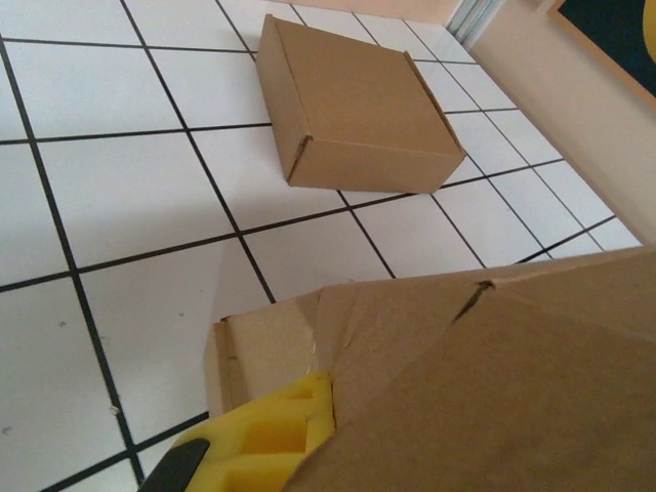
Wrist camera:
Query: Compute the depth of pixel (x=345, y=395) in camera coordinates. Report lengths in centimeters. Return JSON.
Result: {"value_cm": 7.9}
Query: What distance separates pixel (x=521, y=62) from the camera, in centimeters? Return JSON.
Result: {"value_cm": 61.3}
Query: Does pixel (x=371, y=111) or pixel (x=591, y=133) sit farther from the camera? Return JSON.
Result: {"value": "pixel (x=591, y=133)"}
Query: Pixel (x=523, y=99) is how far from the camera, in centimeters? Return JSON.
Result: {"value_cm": 60.9}
